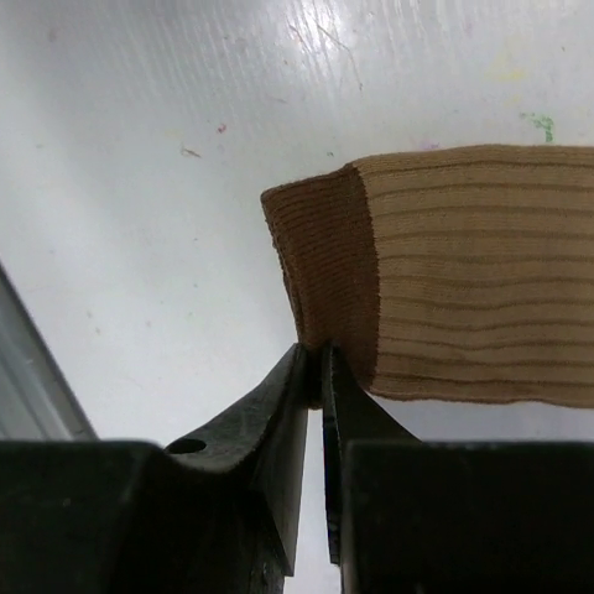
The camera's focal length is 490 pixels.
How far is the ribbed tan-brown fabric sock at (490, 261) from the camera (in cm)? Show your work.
Physical span ≈ 7.8 cm
Endpoints: (490, 146), (490, 401)
Span in pixels = 401 - 146 = 255 px
Distance from the camera = focal length * physical span / span in pixels = 490 * 7.8 / 255 = 15.0 cm
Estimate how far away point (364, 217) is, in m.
0.14
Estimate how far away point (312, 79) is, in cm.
13.9
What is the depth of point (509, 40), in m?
0.12
